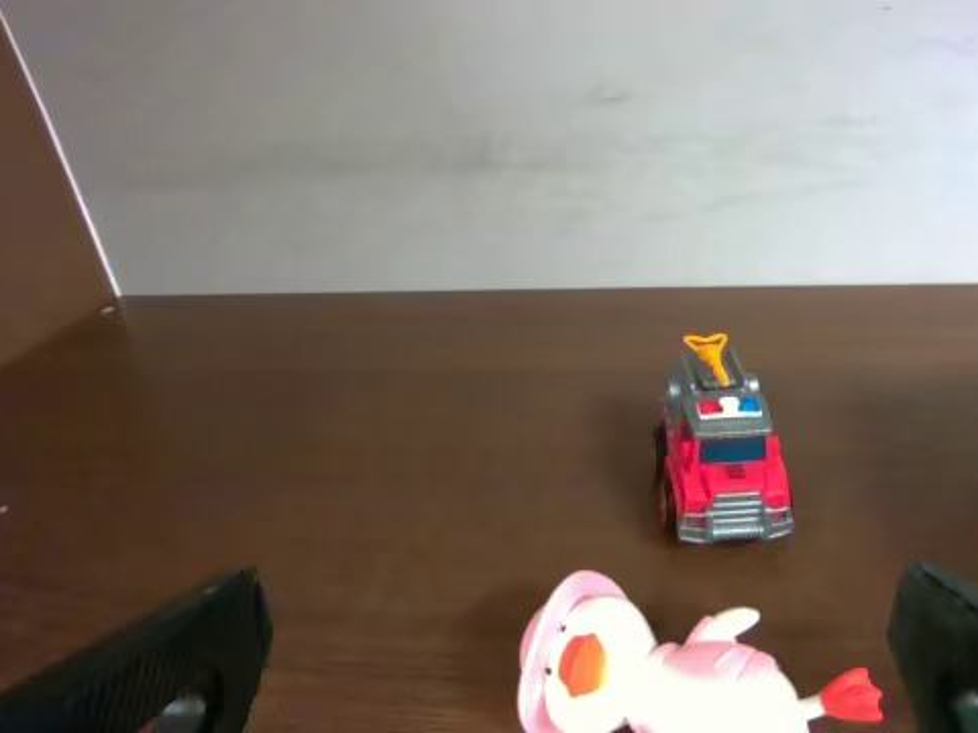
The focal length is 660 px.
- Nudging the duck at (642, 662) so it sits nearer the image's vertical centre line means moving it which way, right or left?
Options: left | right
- left
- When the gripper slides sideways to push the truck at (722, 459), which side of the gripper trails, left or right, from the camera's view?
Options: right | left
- left
